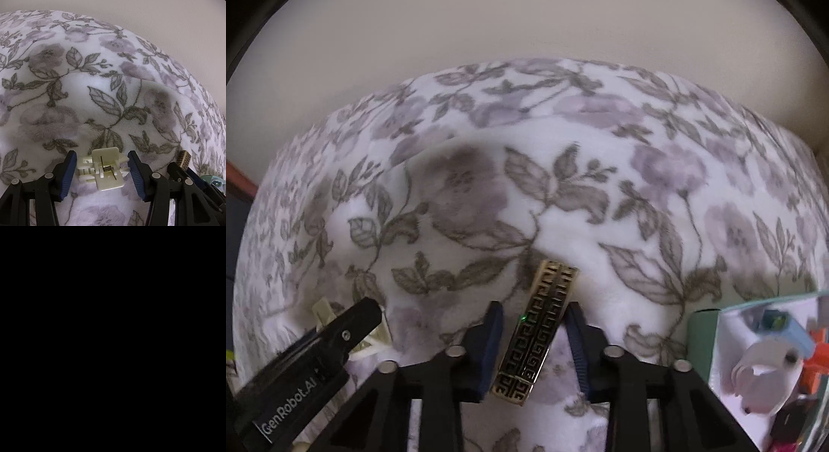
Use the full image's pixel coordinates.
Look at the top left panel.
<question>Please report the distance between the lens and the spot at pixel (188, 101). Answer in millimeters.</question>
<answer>About 218 millimeters</answer>
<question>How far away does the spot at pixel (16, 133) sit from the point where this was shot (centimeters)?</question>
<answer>About 10.2 centimeters</answer>
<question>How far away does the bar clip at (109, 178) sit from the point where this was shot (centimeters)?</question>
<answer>About 8.8 centimeters</answer>
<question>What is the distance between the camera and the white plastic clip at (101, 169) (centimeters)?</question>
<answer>About 8.9 centimeters</answer>
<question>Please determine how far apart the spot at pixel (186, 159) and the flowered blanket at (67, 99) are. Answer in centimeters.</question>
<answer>About 20.3 centimeters</answer>
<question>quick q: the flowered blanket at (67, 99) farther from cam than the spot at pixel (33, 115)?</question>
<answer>Yes</answer>
